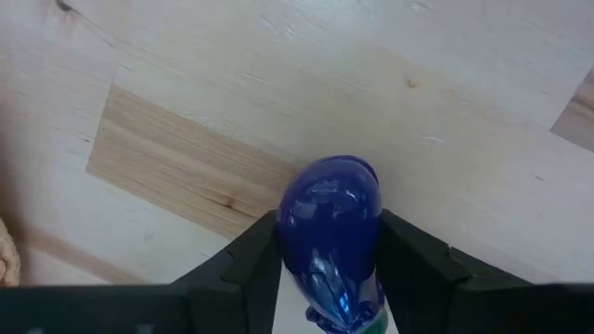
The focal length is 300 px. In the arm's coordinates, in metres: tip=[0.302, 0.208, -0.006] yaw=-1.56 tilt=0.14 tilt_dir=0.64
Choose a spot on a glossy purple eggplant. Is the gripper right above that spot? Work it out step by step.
Glossy purple eggplant: at (330, 203)
Where the gripper would land: (327, 220)
Gap right in the picture ≈ 0.000 m
Gap up in the picture ≈ 0.014 m
Picture right, in the arm's axes = (cos(yaw), sin(yaw)) = (cos(-1.56), sin(-1.56)) = (0.011, -1.000)
Picture up, in the arm's axes = (-sin(yaw), cos(yaw)) = (1.000, 0.011)
Move = gap right × picture right + gap up × picture up = 0.000 × (0.011, -1.000) + 0.014 × (1.000, 0.011) = (0.014, 0.000) m
Goal = tip + move = (0.302, 0.208) + (0.014, 0.000) = (0.316, 0.208) m
Length of the move = √(0.014² + 0.000²) = 0.014 m
Lined up (within 0.02 m)? 0.014 < 0.02, so yes
